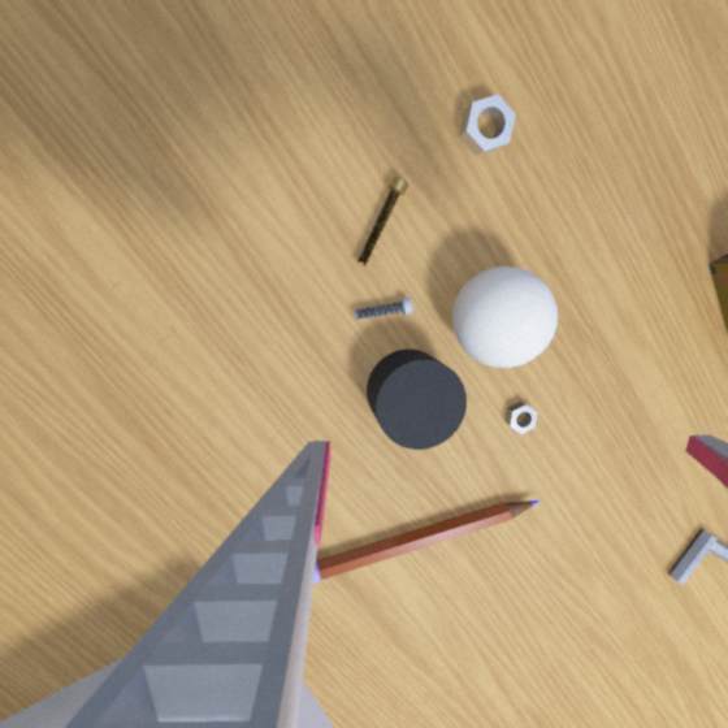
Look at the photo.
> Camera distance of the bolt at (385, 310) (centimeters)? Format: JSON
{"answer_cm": 20.9}
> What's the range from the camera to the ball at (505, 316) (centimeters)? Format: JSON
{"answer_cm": 18.0}
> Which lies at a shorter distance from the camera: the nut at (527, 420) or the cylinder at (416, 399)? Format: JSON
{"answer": "cylinder"}
